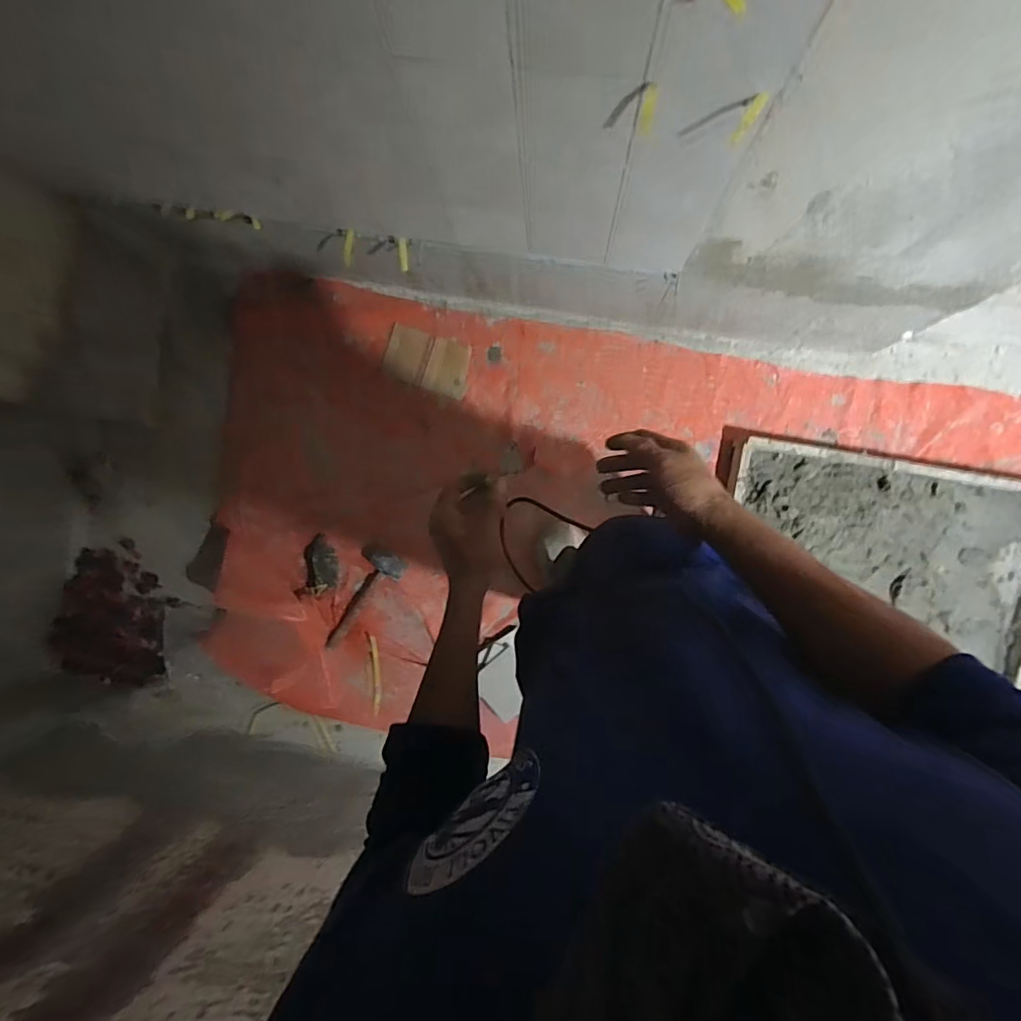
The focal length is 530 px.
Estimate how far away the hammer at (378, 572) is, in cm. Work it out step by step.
Edge pixels: (372, 545), (329, 649)
True size across the view ≈ 30.9 cm
Apparent size = sqrt((372 - 329)^2 + (649 - 545)^2) = 113 px
Distance = focal length * true size / apparent size = 530 * 30.9 / 113 = 144.9 cm
